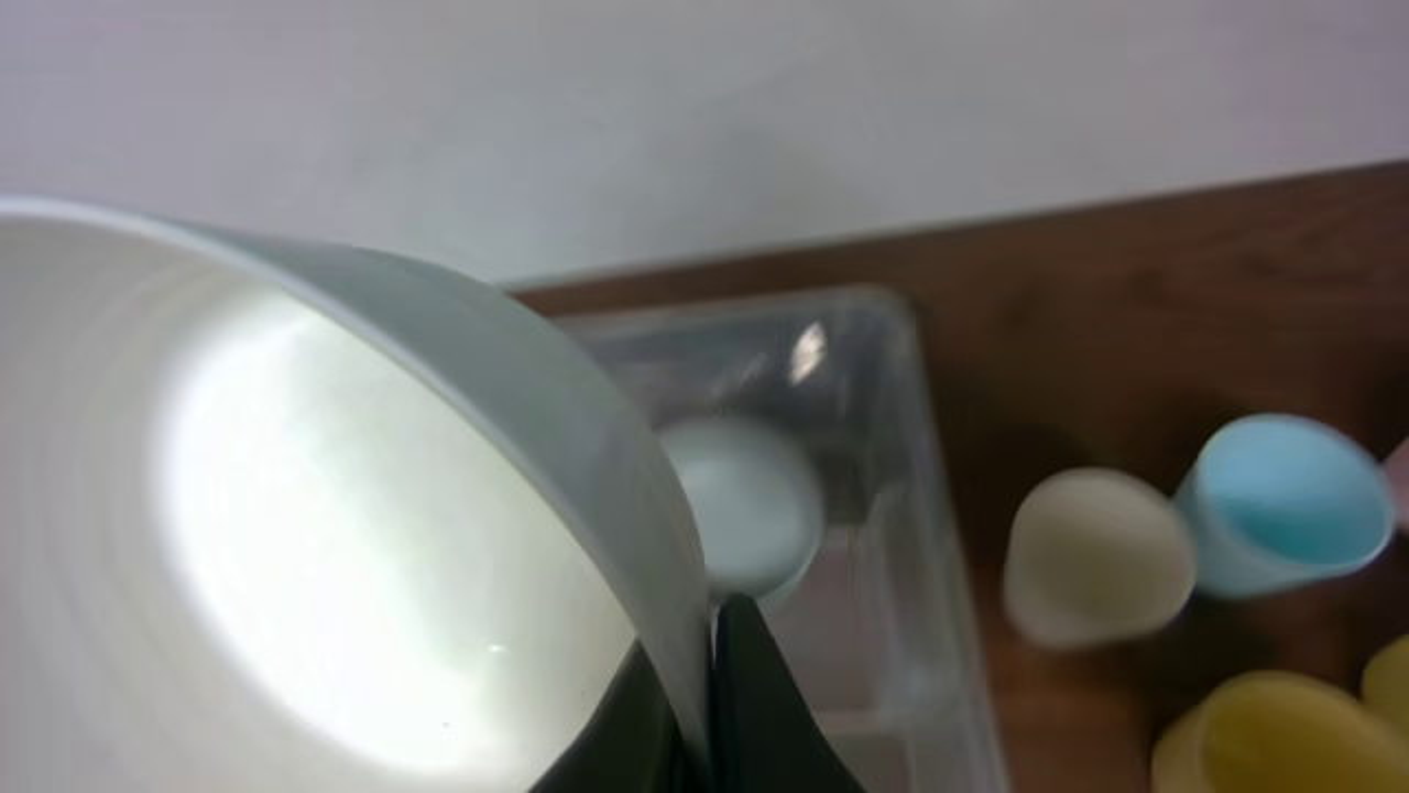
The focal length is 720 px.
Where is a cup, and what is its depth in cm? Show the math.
Pixel: (1284, 503)
Endpoints: (1262, 415), (1303, 582)
Apparent size = √((1303 − 1262)² + (582 − 415)²) = 172 px
Physical size ≈ 8.0 cm
Depth = focal length × physical size / apparent size = 720 × 8.0 / 172 = 33.5 cm
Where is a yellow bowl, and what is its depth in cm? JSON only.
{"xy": [1280, 736], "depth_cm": 30.2}
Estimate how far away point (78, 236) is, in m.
0.095
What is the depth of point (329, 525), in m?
0.121
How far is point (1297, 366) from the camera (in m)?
0.447
